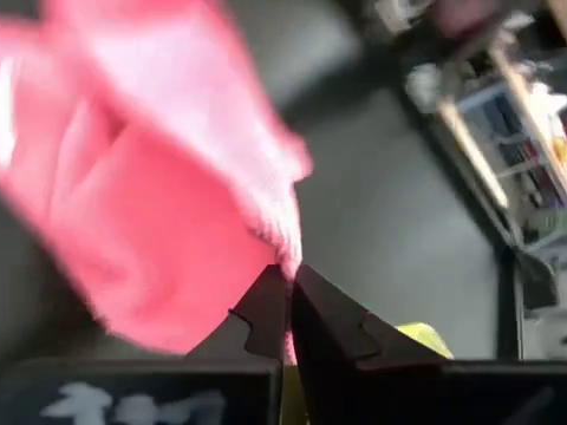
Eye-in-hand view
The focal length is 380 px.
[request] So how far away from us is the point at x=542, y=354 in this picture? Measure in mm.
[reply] approximately 3128 mm
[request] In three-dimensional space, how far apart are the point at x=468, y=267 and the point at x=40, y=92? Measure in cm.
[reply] approximately 51.1 cm
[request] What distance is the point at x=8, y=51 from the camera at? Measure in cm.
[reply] approximately 16.9 cm
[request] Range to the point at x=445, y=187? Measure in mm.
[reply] approximately 546 mm
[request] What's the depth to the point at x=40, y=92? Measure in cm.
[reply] approximately 17.3 cm
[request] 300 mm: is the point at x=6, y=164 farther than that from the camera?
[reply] nope
